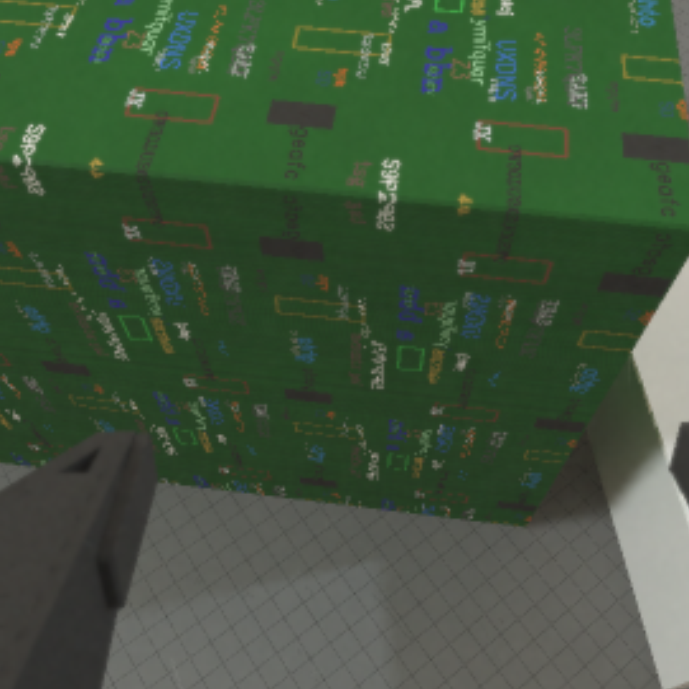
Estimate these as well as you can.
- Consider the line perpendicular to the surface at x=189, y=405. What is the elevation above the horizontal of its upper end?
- 0 degrees
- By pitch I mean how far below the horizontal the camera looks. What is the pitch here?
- 61 degrees
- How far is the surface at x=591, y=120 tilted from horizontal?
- 0 degrees
